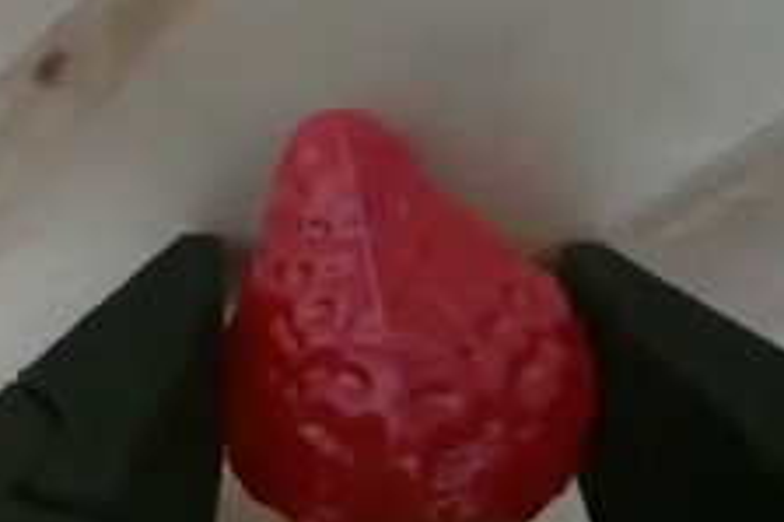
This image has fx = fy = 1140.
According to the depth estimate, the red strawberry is 3.2 in from the camera.
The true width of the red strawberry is 1.1 in.
